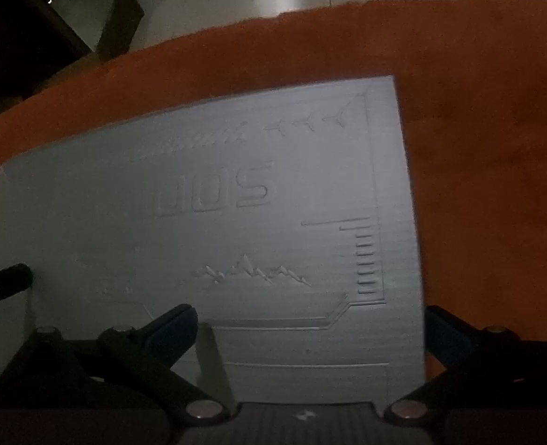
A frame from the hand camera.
Question: Do you think the spot at pixel (149, 152) or the orange cloth located at (543, 168) is closer to the camera?
Answer: spot at pixel (149, 152)

Question: Looking at this photo, would you say the spot at pixel (49, 103) is nearer to the camera than the spot at pixel (331, 276)? Write 1 for yes and 0 for no.
Answer: 0

Question: From this vantage point, how far off is the spot at pixel (301, 78), in centimeters? Leave out the unit.
Answer: 30.2

Question: What's the depth to the spot at pixel (534, 277), in centimeters? Leave out the unit.
Answer: 19.8

Question: What's the depth of the spot at pixel (178, 147) in this frame, in centimeters? Leave out the unit.
Answer: 17.0

Question: Depth of the spot at pixel (89, 228) from the viewer, in centimeters? Leave out the unit.
Answer: 18.1

